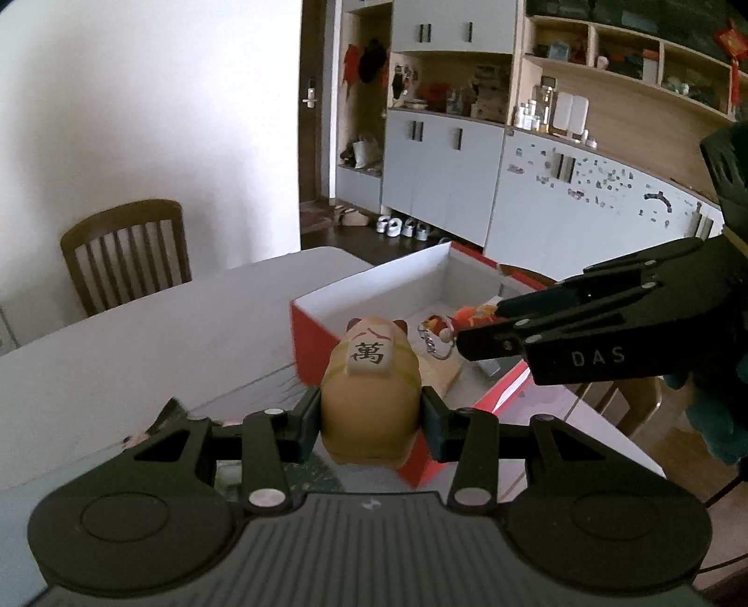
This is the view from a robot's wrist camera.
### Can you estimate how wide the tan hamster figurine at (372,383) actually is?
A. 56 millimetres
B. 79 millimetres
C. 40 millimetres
C

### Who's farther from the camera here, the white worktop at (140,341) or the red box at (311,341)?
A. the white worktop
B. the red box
A

